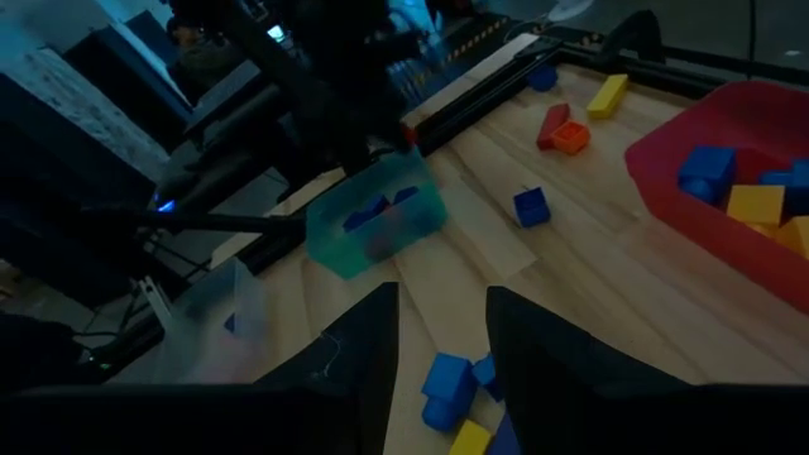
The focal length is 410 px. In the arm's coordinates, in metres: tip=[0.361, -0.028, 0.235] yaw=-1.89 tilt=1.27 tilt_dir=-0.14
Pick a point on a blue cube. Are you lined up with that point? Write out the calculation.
Blue cube: at (532, 209)
Spot straight below the gripper: below the picture
Offset right in the picture ≈ 0.014 m
Offset up in the picture ≈ 0.279 m
Picture right, in the arm's axes = (cos(yaw), sin(yaw)) = (cos(-1.89), sin(-1.89)) = (-0.314, -0.949)
Picture up, in the arm's axes = (-sin(yaw), cos(yaw)) = (0.949, -0.314)
Move = offset right · picture right + offset up · picture up = 0.014 · (-0.314, -0.949) + 0.279 · (0.949, -0.314) = (0.260, -0.101) m
New position = tip + move = (0.361, -0.028) + (0.260, -0.101) = (0.621, -0.129) m
Length of the move = √(0.260² + (-0.101)²) = 0.279 m
Lined up (within 0.02 m)? 0.279 ≥ 0.02, so no
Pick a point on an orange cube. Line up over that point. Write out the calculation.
Orange cube: at (571, 134)
Spot straight below the gripper: below the picture
Offset right in the picture ≈ 0.087 m
Offset up in the picture ≈ 0.376 m
Picture right, in the arm's axes = (cos(yaw), sin(yaw)) = (cos(-1.89), sin(-1.89)) = (-0.314, -0.949)
Picture up, in the arm's axes = (-sin(yaw), cos(yaw)) = (0.949, -0.314)
Move = offset right · picture right + offset up · picture up = 0.087 · (-0.314, -0.949) + 0.376 · (0.949, -0.314) = (0.330, -0.201) m
New position = tip + move = (0.361, -0.028) + (0.330, -0.201) = (0.691, -0.229) m
Length of the move = √(0.330² + (-0.201)²) = 0.386 m
Lined up before moving (within 0.02 m)? 0.386 ≥ 0.02, so no
